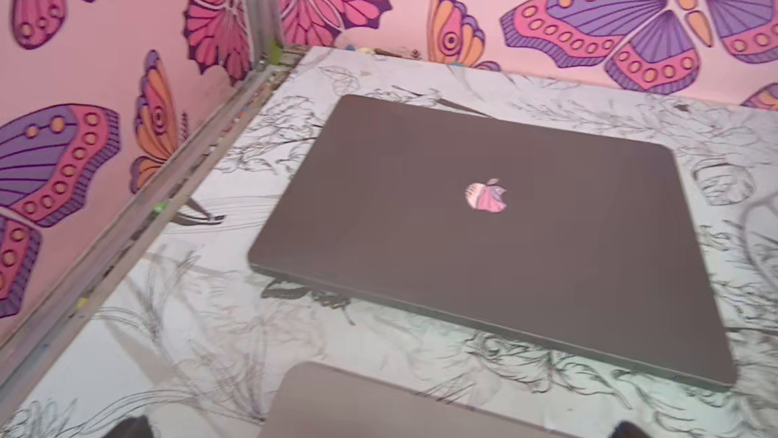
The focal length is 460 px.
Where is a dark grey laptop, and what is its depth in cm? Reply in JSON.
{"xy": [518, 230], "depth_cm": 33.9}
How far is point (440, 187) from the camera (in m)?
0.37
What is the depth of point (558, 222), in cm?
34.5
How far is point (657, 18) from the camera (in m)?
0.48
